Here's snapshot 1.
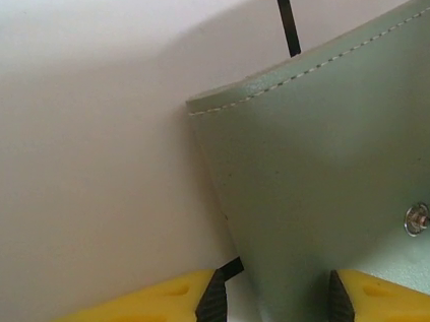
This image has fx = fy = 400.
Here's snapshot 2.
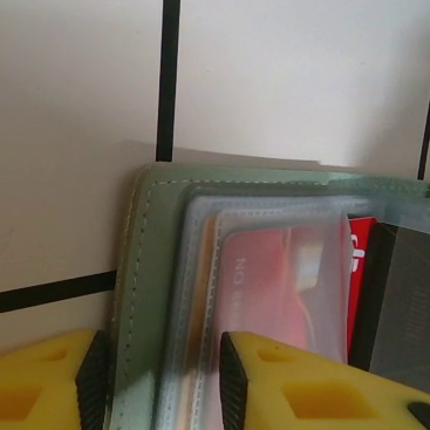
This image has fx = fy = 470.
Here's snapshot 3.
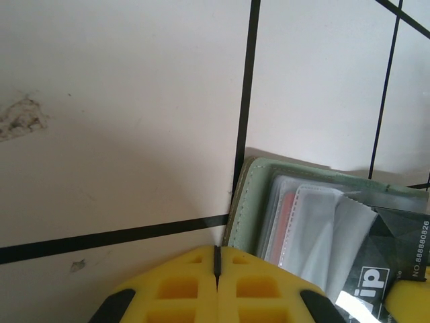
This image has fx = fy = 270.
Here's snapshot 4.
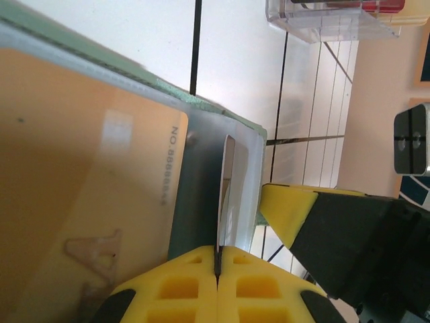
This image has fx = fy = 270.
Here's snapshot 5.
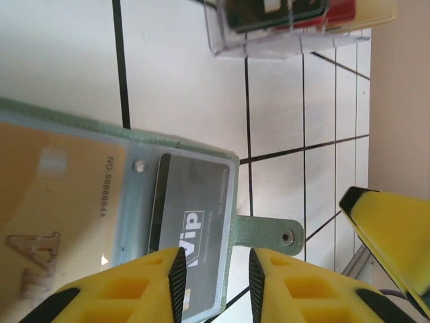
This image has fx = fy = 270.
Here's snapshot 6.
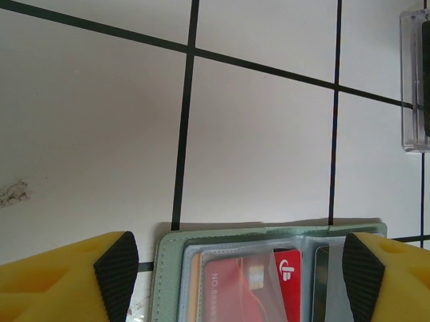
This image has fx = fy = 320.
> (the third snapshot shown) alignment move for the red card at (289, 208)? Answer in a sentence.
Before approaching the red card at (289, 208), the arm must first move 2.6 centimetres right and 1.4 centimetres up.
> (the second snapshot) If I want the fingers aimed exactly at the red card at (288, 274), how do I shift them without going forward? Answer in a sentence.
Depth aside, aligning with the red card at (288, 274) needs a move of 2.9 centimetres right and 0.6 centimetres up.
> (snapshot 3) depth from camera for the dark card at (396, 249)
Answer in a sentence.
The depth of the dark card at (396, 249) is 12.2 centimetres.
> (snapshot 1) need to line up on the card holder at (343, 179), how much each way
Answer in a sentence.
The gripper is lined up with the card holder at (343, 179) once it moves 1.5 centimetres right and 2.5 centimetres up.
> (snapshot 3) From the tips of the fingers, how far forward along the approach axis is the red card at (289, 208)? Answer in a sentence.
The forward distance from the fingertips along the approach axis to the red card at (289, 208) is 1.1 centimetres.
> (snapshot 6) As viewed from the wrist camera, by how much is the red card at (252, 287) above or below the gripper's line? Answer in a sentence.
In the wrist view, the vertical jog that puts the tool tip in line with the red card at (252, 287) is 6.3 centimetres down.
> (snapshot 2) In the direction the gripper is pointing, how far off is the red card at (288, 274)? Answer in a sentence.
Ignoring sideways offset, the red card at (288, 274) is ahead of the fingertips along the approach axis by 1.8 centimetres.
